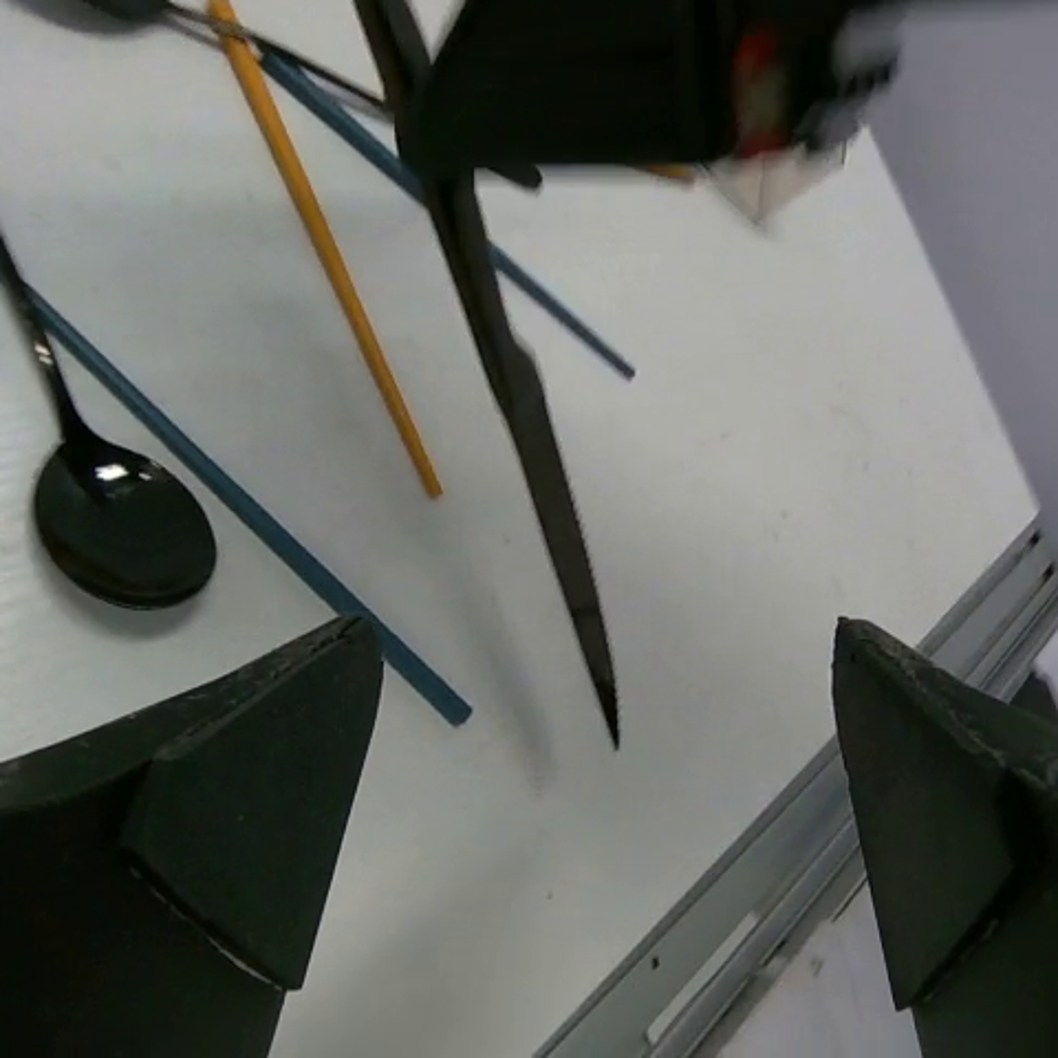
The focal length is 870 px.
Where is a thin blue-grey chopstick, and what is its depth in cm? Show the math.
Pixel: (300, 560)
Edges: (38, 310), (465, 719)
Size in the image = sqrt((465 - 38)**2 + (719 - 310)**2) = 591 px
True size ~ 16.9 cm
Depth = focal length * true size / size in the image = 870 * 16.9 / 591 = 24.9 cm
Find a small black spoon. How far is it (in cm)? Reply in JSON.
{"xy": [124, 527], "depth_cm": 21.6}
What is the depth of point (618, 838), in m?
0.319
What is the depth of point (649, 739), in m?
0.342
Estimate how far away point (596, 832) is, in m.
0.313
